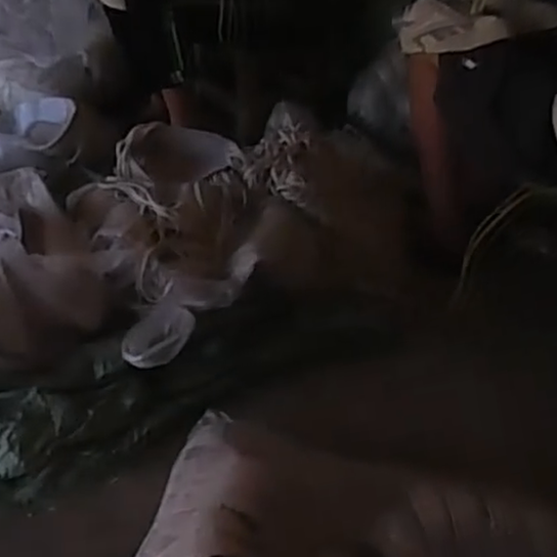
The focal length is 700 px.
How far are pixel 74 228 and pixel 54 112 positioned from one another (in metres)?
0.629

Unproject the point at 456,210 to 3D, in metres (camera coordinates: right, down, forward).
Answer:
(0.366, -0.140, 1.430)

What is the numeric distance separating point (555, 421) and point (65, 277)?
2.776ft

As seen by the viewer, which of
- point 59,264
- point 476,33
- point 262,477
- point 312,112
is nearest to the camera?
point 262,477

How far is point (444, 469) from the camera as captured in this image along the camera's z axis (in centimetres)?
128.7

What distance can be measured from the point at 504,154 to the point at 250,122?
0.888 metres

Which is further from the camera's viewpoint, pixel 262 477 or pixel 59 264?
pixel 59 264

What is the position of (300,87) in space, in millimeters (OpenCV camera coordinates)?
(60, -509, 1895)

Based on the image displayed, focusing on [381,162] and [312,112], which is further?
[312,112]

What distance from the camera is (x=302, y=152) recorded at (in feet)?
4.896

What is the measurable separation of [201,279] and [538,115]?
24.50 inches

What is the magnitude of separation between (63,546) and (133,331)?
13.57 inches

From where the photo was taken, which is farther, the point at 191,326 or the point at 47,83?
the point at 47,83

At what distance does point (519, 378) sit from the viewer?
1.218 metres

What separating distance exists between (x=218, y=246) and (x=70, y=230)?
273 mm

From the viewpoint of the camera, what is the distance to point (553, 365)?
1.181 metres

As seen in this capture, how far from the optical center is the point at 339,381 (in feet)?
4.373

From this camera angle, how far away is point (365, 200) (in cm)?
168.7

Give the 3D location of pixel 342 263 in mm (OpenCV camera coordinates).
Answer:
(119, -27, 1300)

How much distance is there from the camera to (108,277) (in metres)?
1.234

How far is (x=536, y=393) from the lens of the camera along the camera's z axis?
3.928ft

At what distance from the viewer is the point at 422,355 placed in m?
1.301

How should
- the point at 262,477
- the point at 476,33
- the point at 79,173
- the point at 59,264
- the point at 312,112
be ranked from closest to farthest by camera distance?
the point at 262,477 → the point at 59,264 → the point at 476,33 → the point at 79,173 → the point at 312,112
